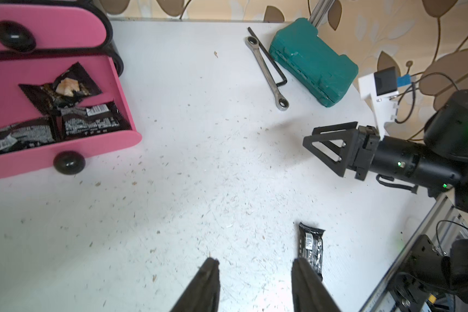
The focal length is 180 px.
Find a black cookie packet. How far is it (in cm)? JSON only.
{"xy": [311, 234], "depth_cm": 33.5}
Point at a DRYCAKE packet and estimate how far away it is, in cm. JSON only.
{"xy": [96, 119], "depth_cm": 27.1}
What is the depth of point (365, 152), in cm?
26.5
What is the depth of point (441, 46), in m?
0.486
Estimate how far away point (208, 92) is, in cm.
39.7
